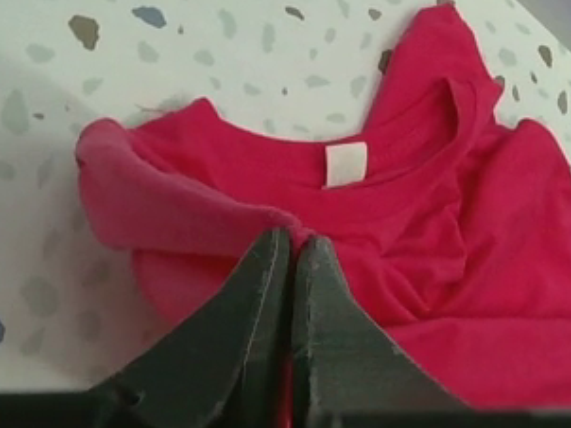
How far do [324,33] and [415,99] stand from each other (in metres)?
0.074

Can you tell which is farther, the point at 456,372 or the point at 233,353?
the point at 456,372

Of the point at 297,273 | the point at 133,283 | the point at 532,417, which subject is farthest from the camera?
the point at 133,283

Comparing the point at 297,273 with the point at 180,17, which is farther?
the point at 180,17

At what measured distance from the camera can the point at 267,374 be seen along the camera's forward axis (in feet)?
0.285

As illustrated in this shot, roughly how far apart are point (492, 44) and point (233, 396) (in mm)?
520

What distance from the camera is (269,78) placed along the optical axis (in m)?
0.440

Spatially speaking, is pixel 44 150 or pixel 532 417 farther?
pixel 44 150

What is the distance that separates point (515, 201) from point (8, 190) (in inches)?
12.42

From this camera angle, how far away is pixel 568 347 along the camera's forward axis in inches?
19.97

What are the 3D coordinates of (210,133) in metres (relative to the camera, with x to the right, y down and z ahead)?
(-0.040, -0.045, 0.405)

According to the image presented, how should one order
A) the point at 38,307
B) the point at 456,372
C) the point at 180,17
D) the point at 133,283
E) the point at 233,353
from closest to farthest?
the point at 233,353
the point at 38,307
the point at 133,283
the point at 180,17
the point at 456,372

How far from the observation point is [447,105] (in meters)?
0.477

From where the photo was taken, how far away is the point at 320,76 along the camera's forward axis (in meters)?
0.460

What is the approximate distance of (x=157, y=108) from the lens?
40.2cm

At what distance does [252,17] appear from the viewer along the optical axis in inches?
17.32

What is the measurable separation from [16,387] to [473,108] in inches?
12.15

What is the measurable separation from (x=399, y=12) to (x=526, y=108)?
0.133m

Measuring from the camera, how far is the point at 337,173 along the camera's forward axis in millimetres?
443

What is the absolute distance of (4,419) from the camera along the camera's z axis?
1.39 inches

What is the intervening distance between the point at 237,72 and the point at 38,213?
0.138m

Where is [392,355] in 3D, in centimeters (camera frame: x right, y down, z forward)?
(1.3, 1.6, 8.8)

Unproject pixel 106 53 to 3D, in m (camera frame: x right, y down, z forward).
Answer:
(-0.095, -0.085, 0.391)
